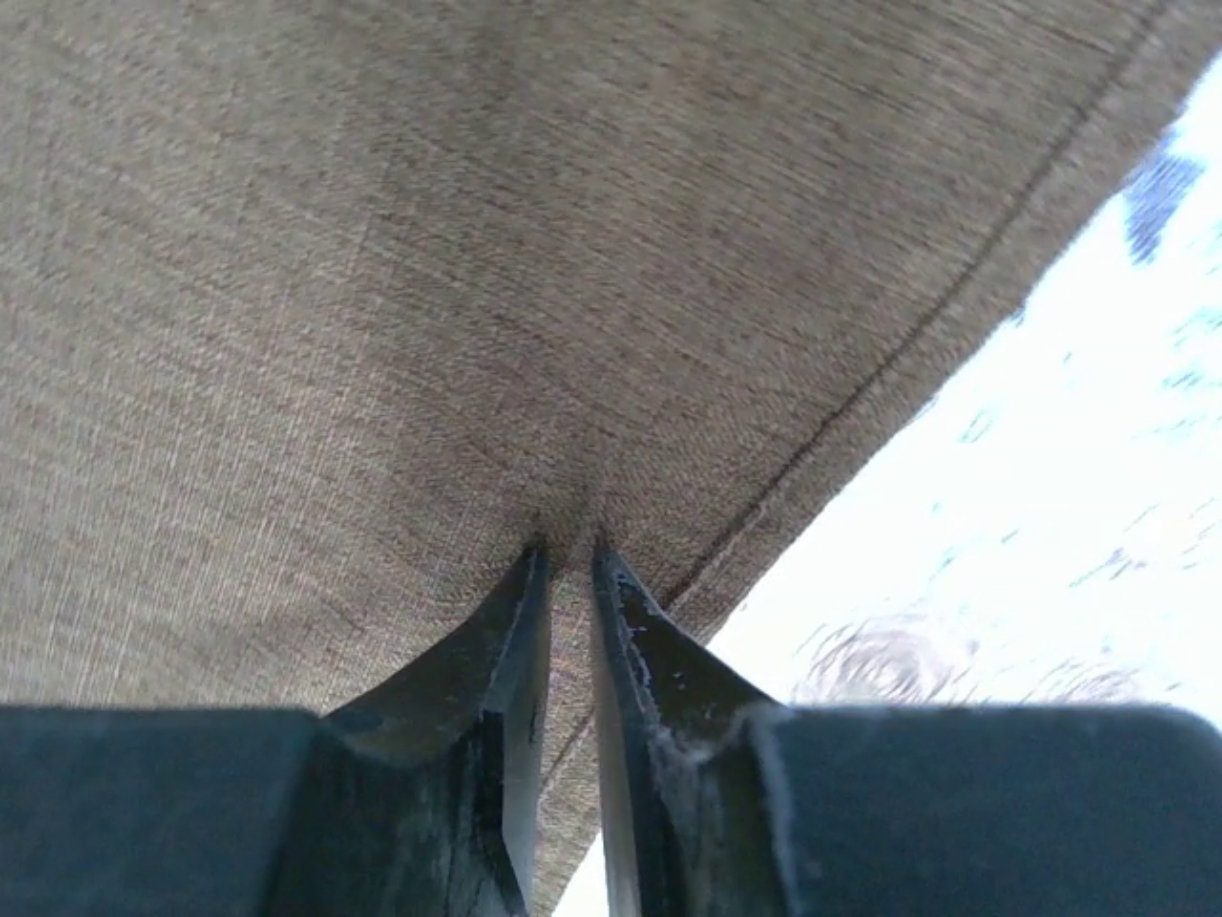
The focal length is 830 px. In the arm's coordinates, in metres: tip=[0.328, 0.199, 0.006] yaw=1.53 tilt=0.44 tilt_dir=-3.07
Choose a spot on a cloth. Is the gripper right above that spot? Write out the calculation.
Cloth: at (281, 297)
Spot straight below the gripper: (568, 568)
Error right in the picture ≈ -0.045 m
Error up in the picture ≈ 0.050 m
Picture right, in the arm's axes = (cos(yaw), sin(yaw)) = (cos(1.53), sin(1.53)) = (0.041, 0.999)
Picture up, in the arm's axes = (-sin(yaw), cos(yaw)) = (-0.999, 0.041)
Move = error right × picture right + error up × picture up = -0.045 × (0.041, 0.999) + 0.050 × (-0.999, 0.041) = (-0.052, -0.043) m
Target = tip + move = (0.328, 0.199) + (-0.052, -0.043) = (0.276, 0.156) m
Distance to move = √((-0.052)² + (-0.043)²) = 0.067 m
Lined up (within 0.02 m)? 0.067 ≥ 0.02, so no
